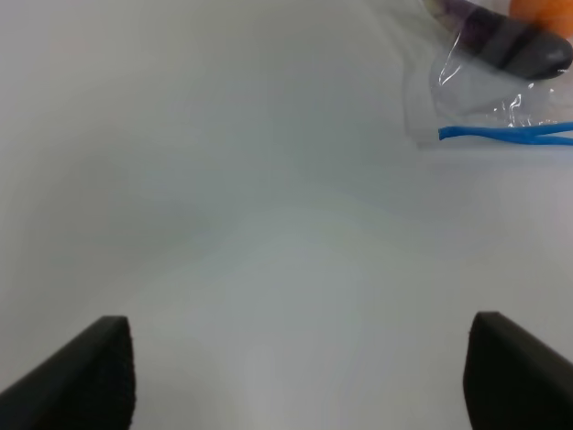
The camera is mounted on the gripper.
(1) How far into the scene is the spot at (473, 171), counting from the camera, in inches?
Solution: Approx. 20 inches.
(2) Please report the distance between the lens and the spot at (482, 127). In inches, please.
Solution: Approx. 21 inches.
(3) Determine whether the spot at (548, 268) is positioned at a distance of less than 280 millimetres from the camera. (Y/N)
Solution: N.
